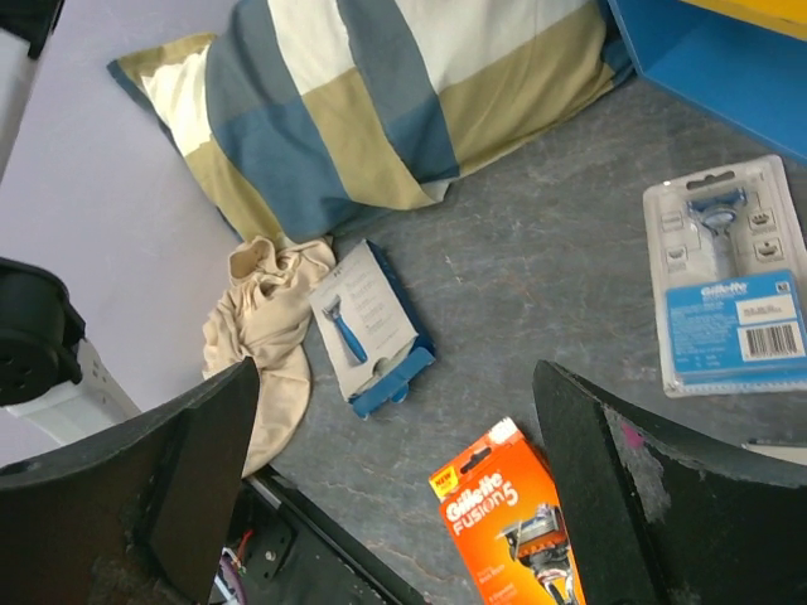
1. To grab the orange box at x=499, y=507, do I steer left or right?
Right.
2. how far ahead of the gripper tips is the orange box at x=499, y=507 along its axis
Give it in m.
0.051 meters.
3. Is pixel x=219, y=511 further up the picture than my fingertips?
No.
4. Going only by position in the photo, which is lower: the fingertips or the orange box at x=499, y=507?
The orange box at x=499, y=507.
